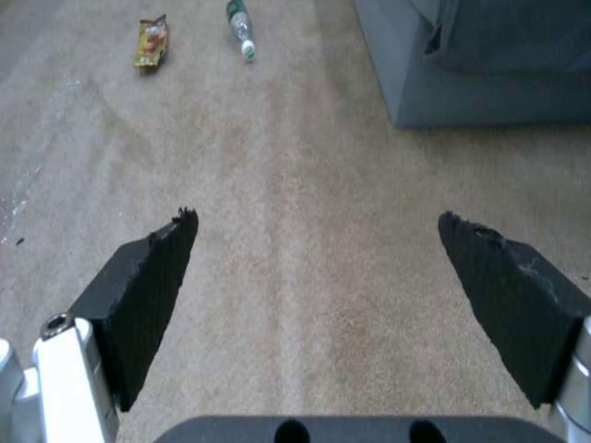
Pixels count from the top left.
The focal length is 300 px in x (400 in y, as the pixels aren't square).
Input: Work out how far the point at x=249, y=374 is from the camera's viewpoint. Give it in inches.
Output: 15.1 in
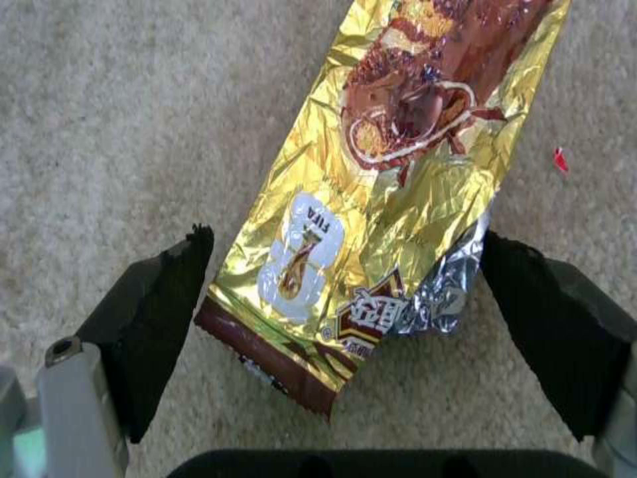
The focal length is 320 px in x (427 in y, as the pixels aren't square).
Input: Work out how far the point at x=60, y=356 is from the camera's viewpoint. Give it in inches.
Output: 2.6 in
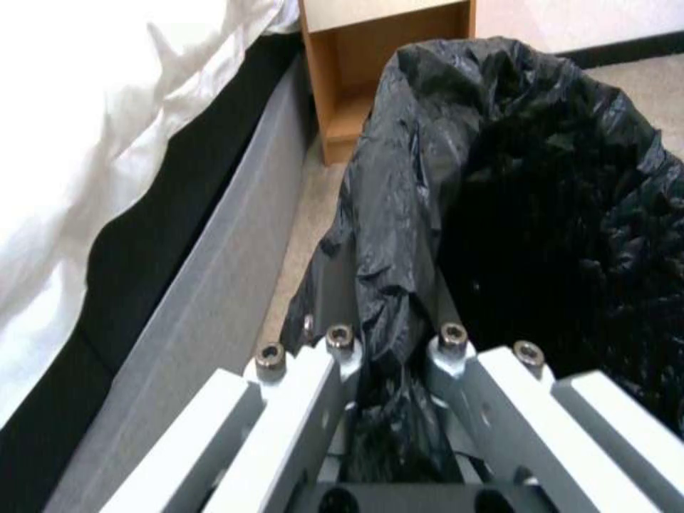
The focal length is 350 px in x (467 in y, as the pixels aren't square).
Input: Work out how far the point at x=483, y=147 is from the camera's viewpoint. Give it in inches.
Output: 6.4 in
